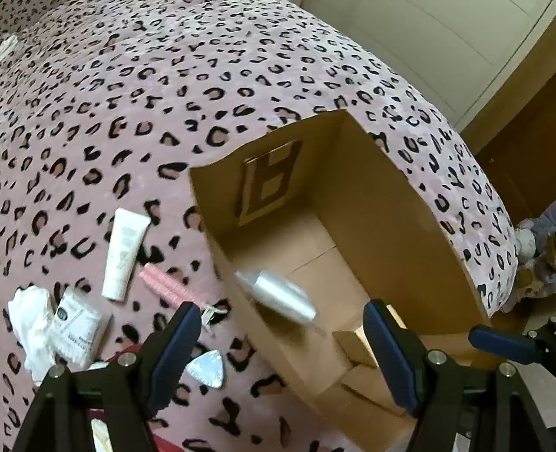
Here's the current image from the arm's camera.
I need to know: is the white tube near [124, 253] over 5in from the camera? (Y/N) Y.
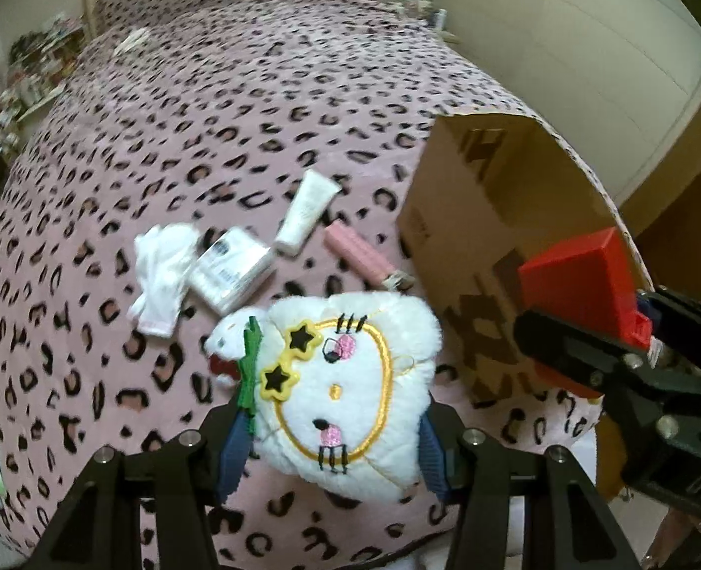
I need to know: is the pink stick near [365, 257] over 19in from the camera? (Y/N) N.
